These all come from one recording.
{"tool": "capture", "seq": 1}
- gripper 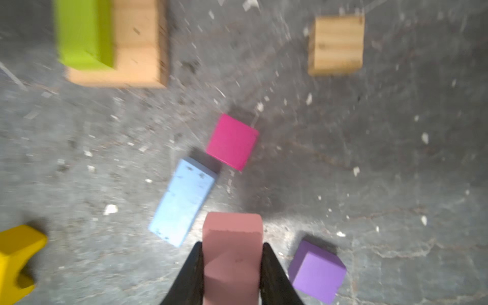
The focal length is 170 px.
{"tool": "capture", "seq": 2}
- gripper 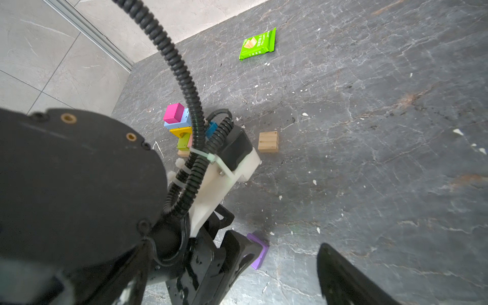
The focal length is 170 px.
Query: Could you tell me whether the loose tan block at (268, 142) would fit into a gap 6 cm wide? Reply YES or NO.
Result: YES
